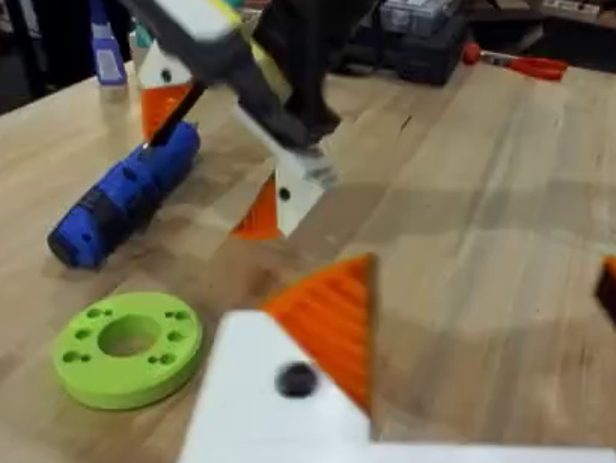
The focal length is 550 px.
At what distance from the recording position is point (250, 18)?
840 millimetres

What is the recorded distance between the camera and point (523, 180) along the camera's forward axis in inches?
22.60

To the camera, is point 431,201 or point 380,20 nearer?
point 431,201

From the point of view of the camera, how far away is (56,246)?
43.1cm

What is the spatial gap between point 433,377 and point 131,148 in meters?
0.415

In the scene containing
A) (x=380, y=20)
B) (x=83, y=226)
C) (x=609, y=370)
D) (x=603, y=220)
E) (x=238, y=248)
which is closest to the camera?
(x=609, y=370)

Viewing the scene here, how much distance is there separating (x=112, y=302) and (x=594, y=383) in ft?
1.090

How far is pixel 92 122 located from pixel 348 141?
295mm

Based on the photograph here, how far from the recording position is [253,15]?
85.0 centimetres

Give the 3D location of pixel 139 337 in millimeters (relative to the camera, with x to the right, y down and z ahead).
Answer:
(-113, 71, 378)

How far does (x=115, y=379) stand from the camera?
13.05 inches

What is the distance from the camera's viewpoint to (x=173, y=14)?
0.979ft

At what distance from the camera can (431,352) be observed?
1.235ft

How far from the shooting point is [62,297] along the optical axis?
41.9 cm

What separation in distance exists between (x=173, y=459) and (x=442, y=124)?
20.26 inches

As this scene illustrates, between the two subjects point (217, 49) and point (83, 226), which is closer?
point (217, 49)

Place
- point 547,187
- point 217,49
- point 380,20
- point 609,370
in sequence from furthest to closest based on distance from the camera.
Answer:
point 380,20, point 547,187, point 609,370, point 217,49

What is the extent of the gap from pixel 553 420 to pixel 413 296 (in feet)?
0.444

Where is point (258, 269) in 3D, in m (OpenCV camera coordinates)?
(-0.039, 0.031, 0.446)

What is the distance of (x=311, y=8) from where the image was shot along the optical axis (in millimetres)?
355

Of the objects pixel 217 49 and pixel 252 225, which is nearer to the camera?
pixel 217 49

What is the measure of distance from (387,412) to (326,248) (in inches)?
6.68

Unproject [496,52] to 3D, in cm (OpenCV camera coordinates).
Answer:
(32.9, -31.3, 94.4)
